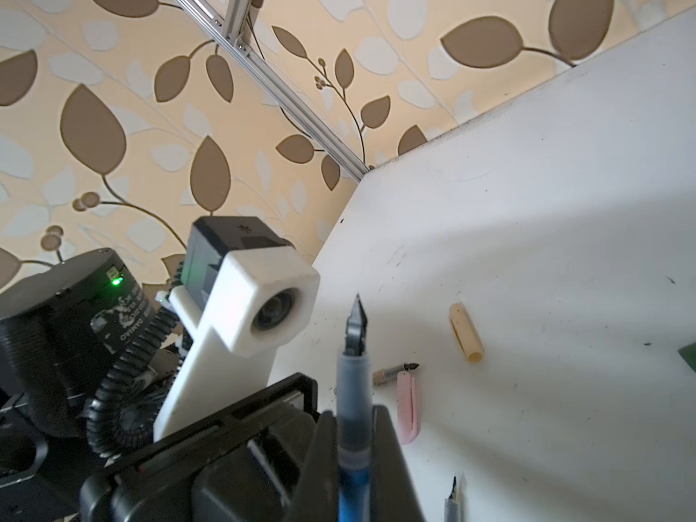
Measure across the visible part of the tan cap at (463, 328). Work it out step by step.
Real size ≈ 5.5 cm
Edge pixels: (452, 304), (478, 361)
Apparent size = sqrt((478 - 452)^2 + (361 - 304)^2) = 63 px
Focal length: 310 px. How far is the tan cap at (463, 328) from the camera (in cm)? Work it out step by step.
Distance = focal length * real size / apparent size = 310 * 5.5 / 63 = 27.1 cm
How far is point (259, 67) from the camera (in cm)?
72.8
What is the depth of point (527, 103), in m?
0.427
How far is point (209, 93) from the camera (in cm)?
69.7
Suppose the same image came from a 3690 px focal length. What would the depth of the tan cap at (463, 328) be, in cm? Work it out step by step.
Distance = focal length * real size / apparent size = 3690 * 5.5 / 63 = 322.1 cm
